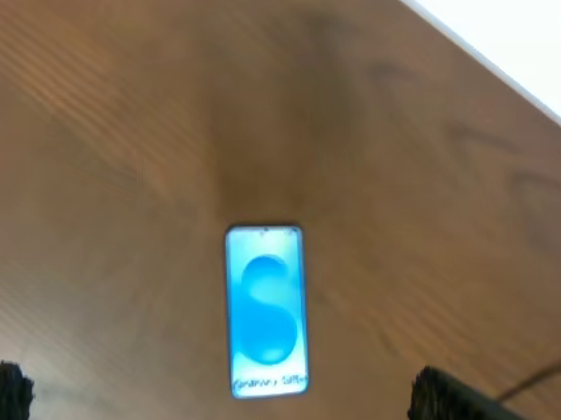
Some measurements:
Q1. Suppose you drive the end effector forward by 63 centimetres. Would you still come up short of the phone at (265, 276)?
A1. No

Q2. Need the left-right offset of the phone wrt the fingertips.
A2. 4.0 centimetres right

